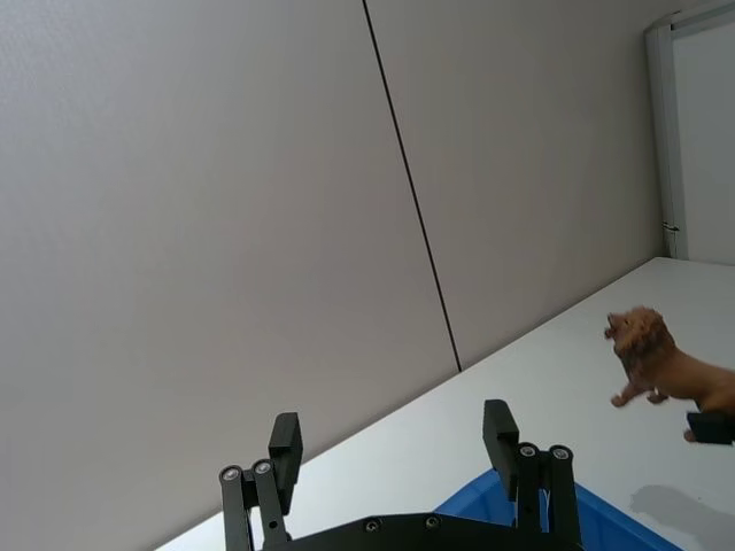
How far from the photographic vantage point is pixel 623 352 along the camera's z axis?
0.913 feet

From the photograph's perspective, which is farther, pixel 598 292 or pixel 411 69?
pixel 598 292

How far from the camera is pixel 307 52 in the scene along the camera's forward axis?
0.460m

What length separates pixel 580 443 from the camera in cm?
43.1

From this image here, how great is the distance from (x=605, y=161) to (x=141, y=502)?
739mm

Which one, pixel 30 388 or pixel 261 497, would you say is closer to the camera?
pixel 261 497

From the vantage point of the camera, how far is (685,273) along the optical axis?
674 millimetres

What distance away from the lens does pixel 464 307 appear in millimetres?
599

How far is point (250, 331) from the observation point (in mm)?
475

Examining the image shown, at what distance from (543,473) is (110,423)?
41.8 cm

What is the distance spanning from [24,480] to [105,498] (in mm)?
70

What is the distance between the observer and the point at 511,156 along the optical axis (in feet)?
1.955

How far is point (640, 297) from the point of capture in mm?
647

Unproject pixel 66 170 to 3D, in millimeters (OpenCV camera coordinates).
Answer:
(-259, -84, 382)

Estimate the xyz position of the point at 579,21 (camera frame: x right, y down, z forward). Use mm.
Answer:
(286, -338, 612)

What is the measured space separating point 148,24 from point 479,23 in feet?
1.212

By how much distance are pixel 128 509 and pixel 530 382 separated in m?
0.452

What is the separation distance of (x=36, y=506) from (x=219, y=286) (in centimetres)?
25.4

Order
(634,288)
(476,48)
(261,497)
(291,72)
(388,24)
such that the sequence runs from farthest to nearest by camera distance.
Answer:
(634,288) > (476,48) > (388,24) > (291,72) > (261,497)

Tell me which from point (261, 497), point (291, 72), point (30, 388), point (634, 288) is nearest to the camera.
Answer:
point (261, 497)

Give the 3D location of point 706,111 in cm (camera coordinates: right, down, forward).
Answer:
(46.3, -21.6, 61.6)

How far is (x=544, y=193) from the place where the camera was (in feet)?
2.074

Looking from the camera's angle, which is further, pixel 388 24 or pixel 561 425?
pixel 388 24
